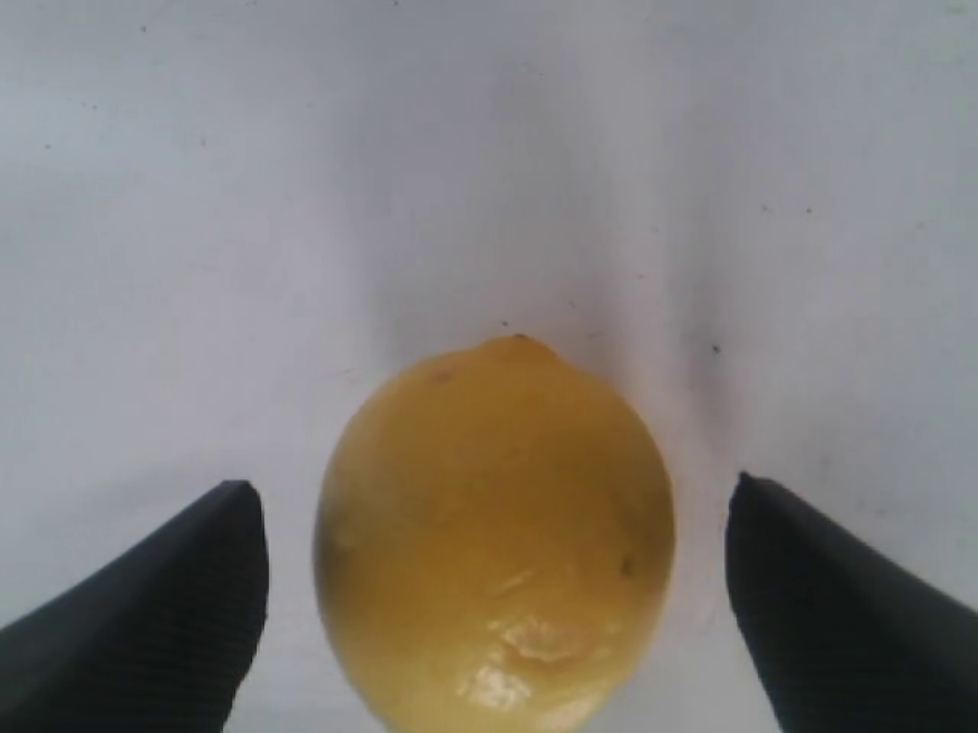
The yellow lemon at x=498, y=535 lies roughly 0.029 metres from the fingertips.
